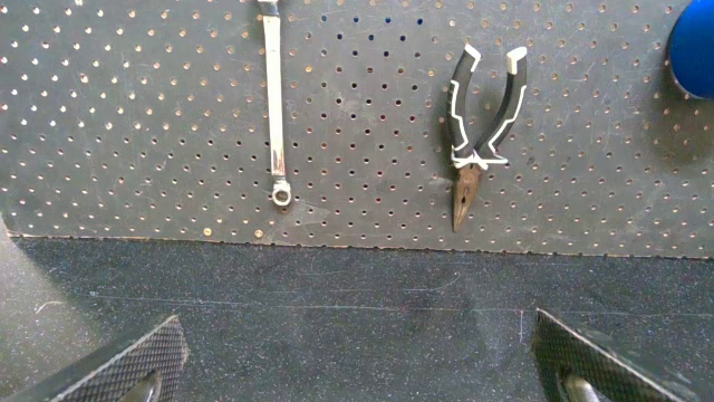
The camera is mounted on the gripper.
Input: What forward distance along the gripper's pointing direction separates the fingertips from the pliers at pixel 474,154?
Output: Around 22.1cm.
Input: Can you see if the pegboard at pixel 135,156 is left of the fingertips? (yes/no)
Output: Yes.
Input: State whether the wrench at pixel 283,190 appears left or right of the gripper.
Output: Left.
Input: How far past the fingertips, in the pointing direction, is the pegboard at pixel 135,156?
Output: Around 23.6cm.
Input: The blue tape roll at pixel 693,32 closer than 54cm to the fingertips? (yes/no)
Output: Yes.
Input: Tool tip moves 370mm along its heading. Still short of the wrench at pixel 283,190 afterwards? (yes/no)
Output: No.
